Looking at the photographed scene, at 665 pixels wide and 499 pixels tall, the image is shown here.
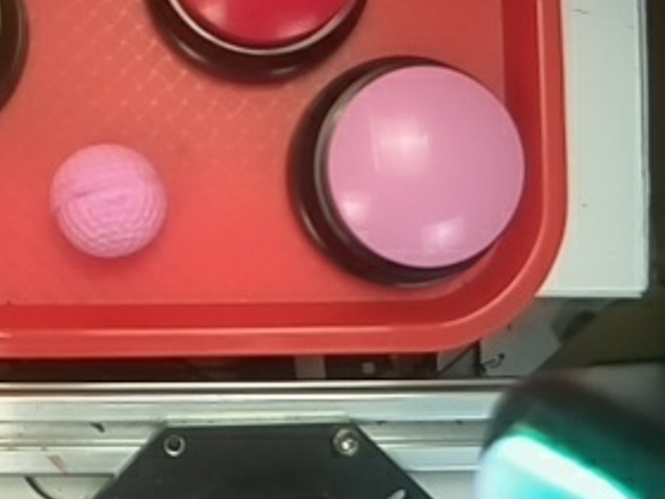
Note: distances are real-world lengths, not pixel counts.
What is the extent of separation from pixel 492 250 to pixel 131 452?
6.16 inches

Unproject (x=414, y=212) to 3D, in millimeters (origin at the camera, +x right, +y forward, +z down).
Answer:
(29, 282, -13)

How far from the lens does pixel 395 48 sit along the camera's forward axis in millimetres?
316

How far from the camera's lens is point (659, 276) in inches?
13.88

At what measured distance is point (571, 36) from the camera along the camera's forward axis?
334mm

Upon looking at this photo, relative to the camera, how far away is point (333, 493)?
273 millimetres

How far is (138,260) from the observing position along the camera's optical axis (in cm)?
29.4

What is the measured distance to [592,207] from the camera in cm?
33.4

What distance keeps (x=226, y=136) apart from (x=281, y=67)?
33 mm

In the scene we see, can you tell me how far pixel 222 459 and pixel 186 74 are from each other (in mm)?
144

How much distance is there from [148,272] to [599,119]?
193 mm

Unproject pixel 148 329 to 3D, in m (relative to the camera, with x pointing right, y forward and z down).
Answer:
(-0.067, 0.284, 0.030)

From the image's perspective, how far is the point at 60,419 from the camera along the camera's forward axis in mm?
271

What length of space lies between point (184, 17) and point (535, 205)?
15.0 centimetres

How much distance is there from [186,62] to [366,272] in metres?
0.106

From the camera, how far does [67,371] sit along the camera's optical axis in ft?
0.937

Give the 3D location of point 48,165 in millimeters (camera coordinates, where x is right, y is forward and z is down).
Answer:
(-107, 288, -32)

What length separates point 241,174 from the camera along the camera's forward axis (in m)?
0.302
